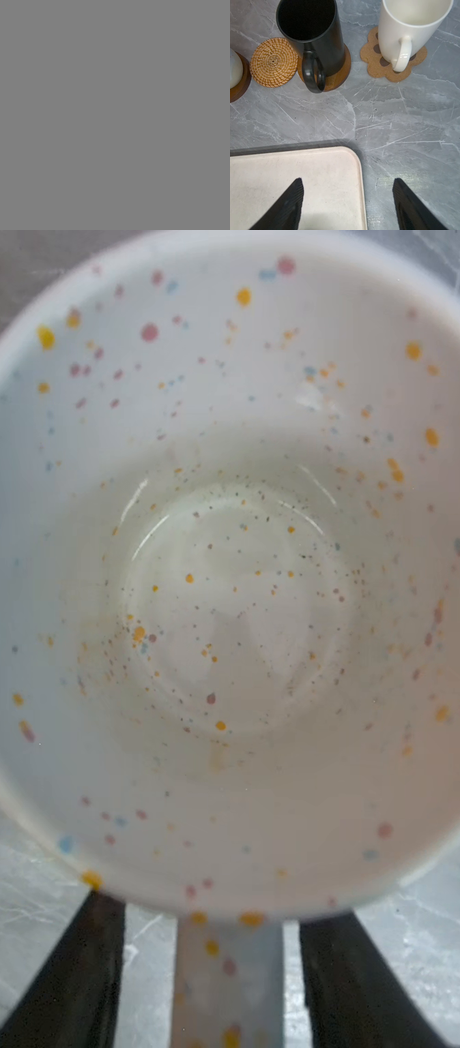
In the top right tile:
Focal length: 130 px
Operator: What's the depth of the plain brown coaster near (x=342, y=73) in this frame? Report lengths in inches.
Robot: 9.9in
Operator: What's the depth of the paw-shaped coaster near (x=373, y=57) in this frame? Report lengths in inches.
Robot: 9.9in
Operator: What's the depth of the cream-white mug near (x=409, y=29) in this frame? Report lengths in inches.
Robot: 5.8in
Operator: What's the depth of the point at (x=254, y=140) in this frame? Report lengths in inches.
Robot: 10.4in
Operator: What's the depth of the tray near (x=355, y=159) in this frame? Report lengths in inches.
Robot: 8.9in
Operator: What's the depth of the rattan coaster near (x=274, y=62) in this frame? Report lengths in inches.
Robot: 11.0in
